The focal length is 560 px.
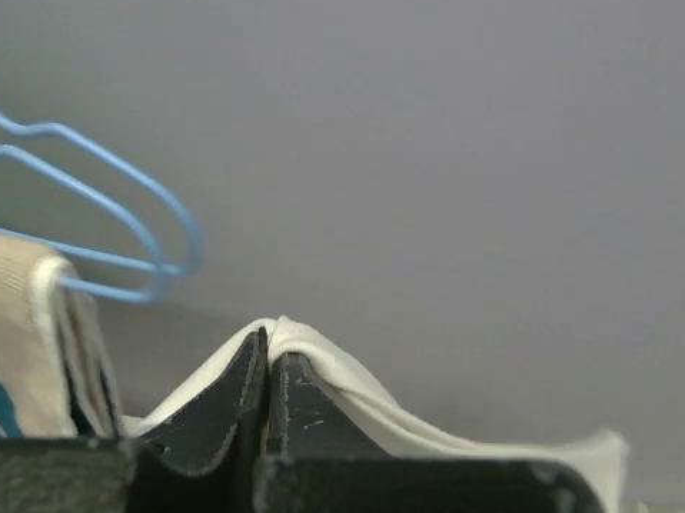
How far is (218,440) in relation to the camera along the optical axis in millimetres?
78

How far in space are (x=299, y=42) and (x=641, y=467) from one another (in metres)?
0.50

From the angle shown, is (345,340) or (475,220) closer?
(475,220)

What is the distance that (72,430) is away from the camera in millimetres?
215

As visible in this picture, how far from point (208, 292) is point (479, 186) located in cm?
19.0

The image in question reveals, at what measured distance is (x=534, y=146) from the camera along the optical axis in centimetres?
28.3

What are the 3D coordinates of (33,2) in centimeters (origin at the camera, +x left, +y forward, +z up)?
(13.5, 23.8, 11.2)

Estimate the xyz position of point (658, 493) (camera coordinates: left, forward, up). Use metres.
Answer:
(-0.314, 0.568, -0.237)

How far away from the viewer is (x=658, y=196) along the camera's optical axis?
301 mm

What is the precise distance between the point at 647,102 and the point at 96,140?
26.8 cm

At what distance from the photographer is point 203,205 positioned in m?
0.32

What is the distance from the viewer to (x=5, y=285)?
0.17 metres

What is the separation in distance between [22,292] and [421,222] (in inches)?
8.35

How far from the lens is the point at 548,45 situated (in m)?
0.24

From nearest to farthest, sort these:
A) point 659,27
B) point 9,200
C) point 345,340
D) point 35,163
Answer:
1. point 659,27
2. point 35,163
3. point 9,200
4. point 345,340

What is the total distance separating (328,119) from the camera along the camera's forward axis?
0.28 meters

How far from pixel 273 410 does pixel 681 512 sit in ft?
2.17

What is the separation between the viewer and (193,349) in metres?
0.43

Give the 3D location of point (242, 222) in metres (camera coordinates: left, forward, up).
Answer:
(0.059, 0.328, 0.020)

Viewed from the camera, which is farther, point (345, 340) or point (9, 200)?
point (345, 340)

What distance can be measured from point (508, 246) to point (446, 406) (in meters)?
0.19

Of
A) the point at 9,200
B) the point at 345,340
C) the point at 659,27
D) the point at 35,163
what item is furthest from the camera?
the point at 345,340
